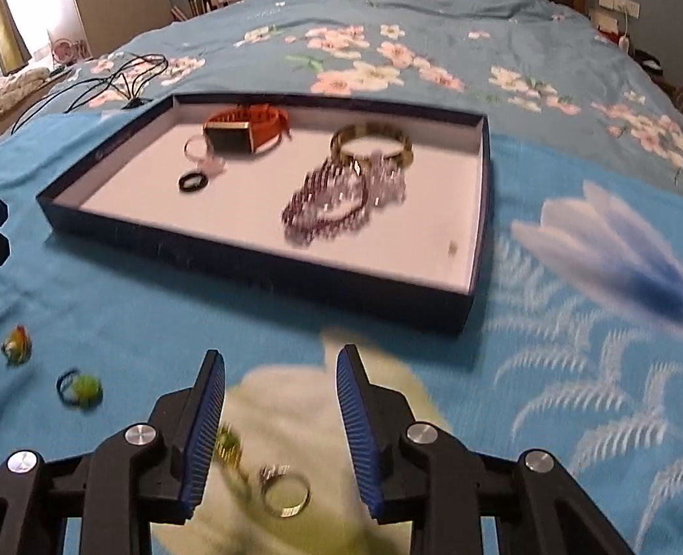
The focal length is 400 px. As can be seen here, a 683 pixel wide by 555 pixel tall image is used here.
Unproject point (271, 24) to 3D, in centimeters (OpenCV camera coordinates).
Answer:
(-15.4, -63.5, 84.8)

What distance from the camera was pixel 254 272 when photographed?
19.5 cm

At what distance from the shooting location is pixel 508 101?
0.569 meters

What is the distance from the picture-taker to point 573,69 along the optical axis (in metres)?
0.748

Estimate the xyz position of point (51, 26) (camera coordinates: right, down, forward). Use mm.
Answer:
(-1858, -1694, 1737)

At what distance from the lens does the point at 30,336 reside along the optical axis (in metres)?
0.182

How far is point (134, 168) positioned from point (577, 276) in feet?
1.125

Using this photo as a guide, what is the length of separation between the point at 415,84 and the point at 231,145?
0.378m

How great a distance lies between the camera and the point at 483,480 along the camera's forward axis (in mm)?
73

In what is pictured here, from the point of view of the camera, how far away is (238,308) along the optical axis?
19.8 cm

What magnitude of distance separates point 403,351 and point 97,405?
145mm

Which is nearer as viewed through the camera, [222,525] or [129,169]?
[222,525]

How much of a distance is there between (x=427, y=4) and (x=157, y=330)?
4.695 ft

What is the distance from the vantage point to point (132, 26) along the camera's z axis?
2.046 metres

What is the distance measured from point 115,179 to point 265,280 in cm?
20.0

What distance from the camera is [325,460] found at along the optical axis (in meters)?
0.144

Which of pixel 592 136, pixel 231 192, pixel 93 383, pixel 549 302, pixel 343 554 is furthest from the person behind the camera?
pixel 592 136

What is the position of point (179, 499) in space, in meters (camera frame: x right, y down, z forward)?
(-0.028, 0.042, 0.062)

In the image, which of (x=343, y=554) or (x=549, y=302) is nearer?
(x=343, y=554)

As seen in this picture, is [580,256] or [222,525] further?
[580,256]

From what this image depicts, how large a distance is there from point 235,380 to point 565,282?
0.181 meters

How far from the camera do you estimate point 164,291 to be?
20.6 cm

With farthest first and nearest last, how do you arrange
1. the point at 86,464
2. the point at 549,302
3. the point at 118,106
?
the point at 118,106 → the point at 549,302 → the point at 86,464
